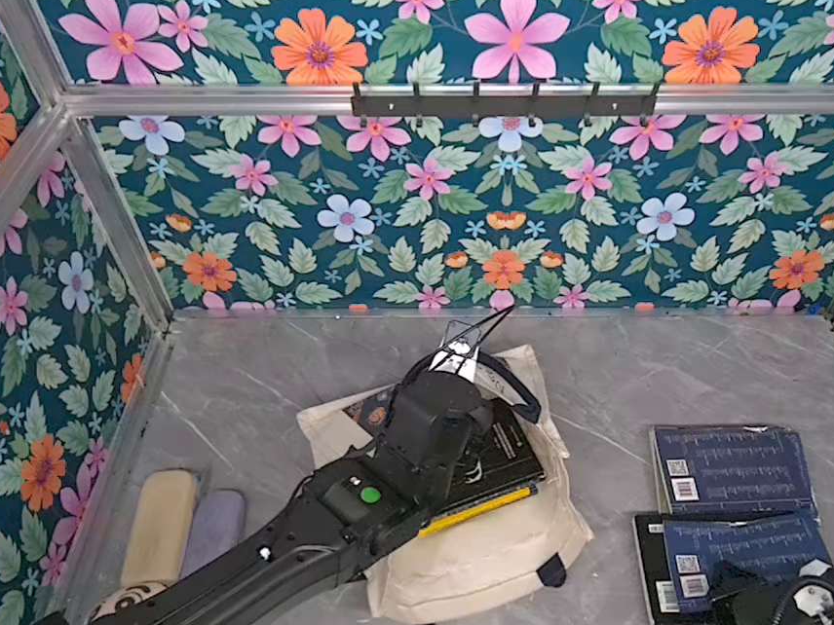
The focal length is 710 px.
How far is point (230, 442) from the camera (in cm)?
106.3
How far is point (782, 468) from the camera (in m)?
0.97
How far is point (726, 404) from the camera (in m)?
1.11
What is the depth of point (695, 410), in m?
1.10
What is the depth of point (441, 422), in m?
0.57
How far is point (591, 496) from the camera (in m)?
1.01
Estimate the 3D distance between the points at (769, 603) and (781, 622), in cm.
2.7
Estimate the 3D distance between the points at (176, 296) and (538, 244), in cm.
63.0
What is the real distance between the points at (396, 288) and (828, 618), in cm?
80.1
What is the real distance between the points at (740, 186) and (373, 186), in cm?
55.5
